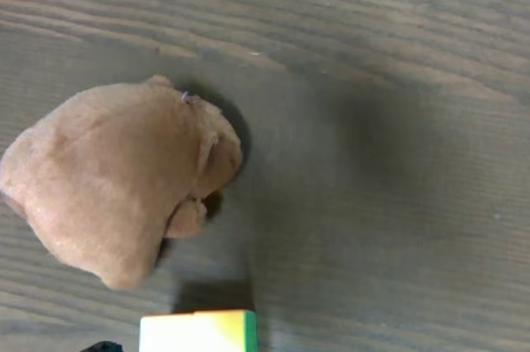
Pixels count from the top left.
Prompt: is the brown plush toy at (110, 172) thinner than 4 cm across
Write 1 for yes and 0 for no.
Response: 0

